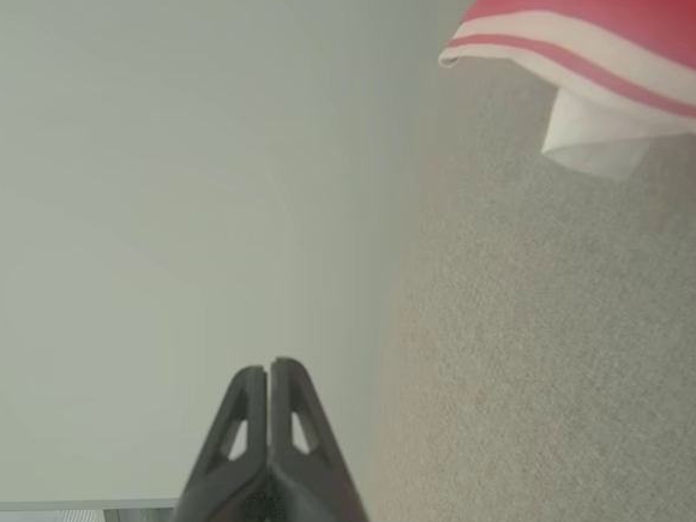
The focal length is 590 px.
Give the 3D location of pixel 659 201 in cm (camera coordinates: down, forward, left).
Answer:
(-1.8, 19.1, -9.3)

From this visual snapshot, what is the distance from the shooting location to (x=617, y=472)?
8.23 inches

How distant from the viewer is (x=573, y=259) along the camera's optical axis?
0.762ft

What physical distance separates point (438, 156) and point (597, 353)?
18.0cm

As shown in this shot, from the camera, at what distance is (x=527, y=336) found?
262 mm

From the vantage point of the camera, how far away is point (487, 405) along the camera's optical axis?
29.6cm

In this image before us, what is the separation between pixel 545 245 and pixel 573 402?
0.204 feet

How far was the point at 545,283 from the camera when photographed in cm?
24.9

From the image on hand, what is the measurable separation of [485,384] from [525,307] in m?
0.054

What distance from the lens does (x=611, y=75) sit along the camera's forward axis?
14.9cm

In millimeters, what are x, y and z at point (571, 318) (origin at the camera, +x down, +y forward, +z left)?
(22, 233, -83)

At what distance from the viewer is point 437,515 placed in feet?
1.177

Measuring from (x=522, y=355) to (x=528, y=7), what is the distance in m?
0.145

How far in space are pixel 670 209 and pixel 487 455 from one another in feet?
0.514

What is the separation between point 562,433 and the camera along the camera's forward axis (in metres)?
0.237

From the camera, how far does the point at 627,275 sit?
205 mm

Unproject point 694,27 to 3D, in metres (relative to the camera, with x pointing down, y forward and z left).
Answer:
(-0.049, 0.135, -0.072)
